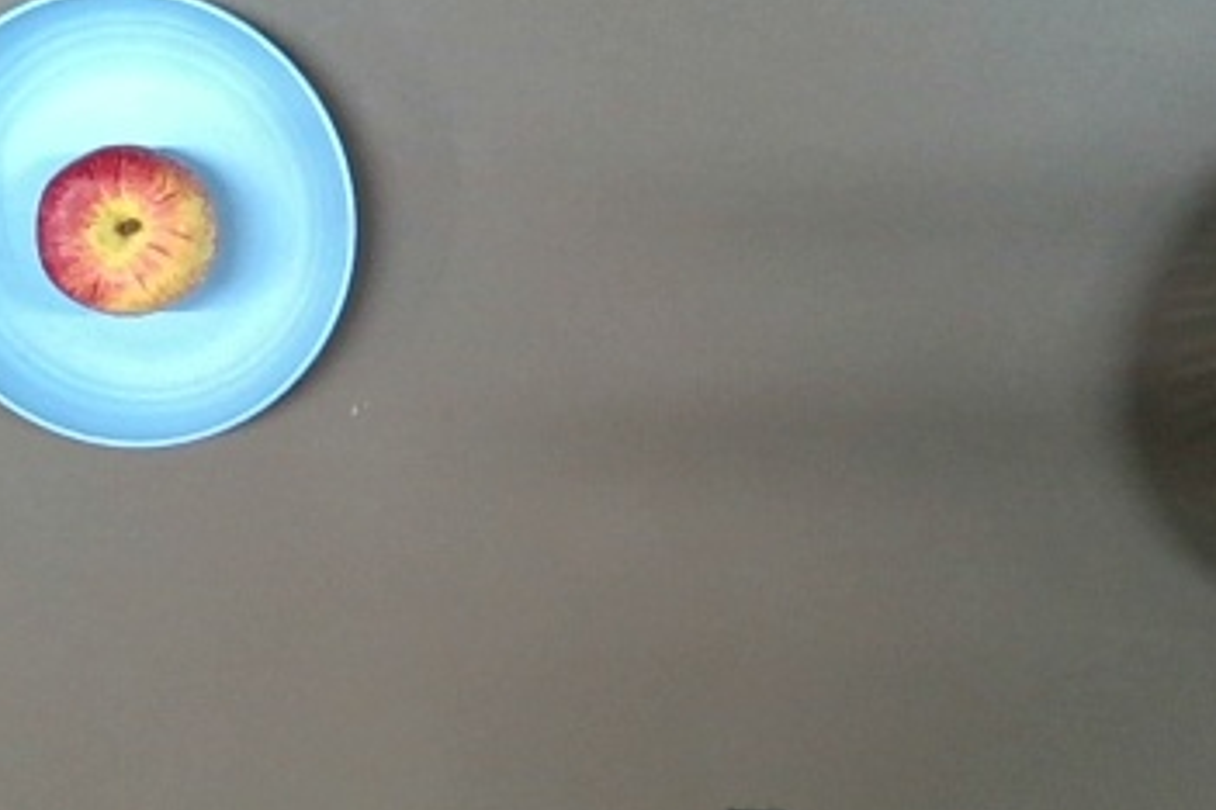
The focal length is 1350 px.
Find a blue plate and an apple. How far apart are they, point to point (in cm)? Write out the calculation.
Blue plate: pixel (81, 70), depth ≈ 57.9 cm
Apple: pixel (129, 212), depth ≈ 53.1 cm
Gap across the image ≈ 7.4 cm
Depth gap = 57.9 - 53.1 = 4.8 cm
Straight-line distance = sqrt(gap across the image^2 + depth gap^2) = sqrt(7.4^2 + 4.8^2) = 8.8 cm
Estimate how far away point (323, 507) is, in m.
0.627
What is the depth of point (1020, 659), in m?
0.627
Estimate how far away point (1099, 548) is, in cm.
61.2
